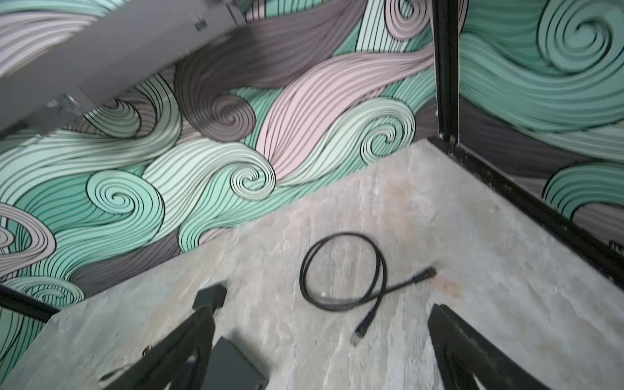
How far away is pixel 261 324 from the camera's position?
0.36 metres

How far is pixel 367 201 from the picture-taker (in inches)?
17.93

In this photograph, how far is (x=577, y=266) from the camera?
0.25m

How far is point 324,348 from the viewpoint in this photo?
0.30 m

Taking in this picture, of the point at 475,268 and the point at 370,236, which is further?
the point at 370,236

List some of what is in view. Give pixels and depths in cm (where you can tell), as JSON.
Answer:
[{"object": "dark slab", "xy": [233, 367], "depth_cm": 30.0}, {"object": "coiled black cable", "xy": [341, 270]}]

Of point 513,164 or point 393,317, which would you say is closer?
point 393,317

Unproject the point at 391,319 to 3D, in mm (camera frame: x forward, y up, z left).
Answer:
(289, -158, -93)

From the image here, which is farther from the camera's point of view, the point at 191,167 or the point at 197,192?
the point at 197,192

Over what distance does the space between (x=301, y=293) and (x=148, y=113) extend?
0.43 meters

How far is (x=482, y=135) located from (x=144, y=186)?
74.3cm

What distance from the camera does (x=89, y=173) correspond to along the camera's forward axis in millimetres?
473

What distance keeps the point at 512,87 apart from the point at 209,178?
60.4 cm

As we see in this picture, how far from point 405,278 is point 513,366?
0.28m

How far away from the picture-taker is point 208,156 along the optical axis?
49.6 centimetres

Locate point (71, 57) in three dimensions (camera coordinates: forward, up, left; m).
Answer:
(0.238, 0.136, 0.272)

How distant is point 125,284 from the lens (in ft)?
1.94

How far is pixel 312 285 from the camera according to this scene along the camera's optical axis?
371 millimetres
